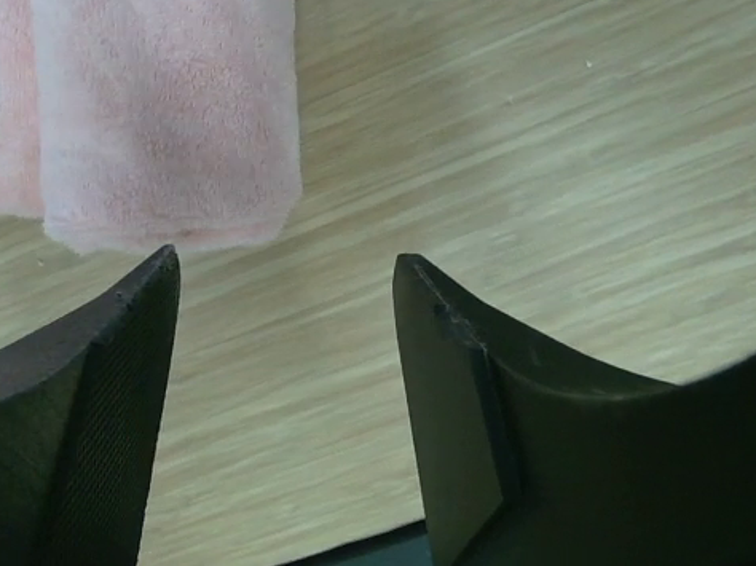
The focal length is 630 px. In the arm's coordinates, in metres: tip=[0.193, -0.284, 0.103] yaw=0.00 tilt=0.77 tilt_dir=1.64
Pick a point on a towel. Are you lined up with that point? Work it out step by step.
Towel: at (8, 55)
Where the gripper would land, going straight down: (309, 215)
Gap right in the picture ≈ -0.106 m
Gap up in the picture ≈ 0.058 m
Picture right, in the arm's axes = (cos(yaw), sin(yaw)) = (cos(0.00), sin(0.00)) = (1.000, 0.000)
Picture up, in the arm's axes = (-sin(yaw), cos(yaw)) = (0.000, 1.000)
Move = gap right × picture right + gap up × picture up = -0.106 × (1.000, 0.000) + 0.058 × (0.000, 1.000) = (-0.106, 0.058) m
New position = tip + move = (0.193, -0.284) + (-0.106, 0.058) = (0.087, -0.226) m
Length of the move = √((-0.106)² + 0.058²) = 0.121 m
Lined up (within 0.02 m)? 0.121 ≥ 0.02, so no
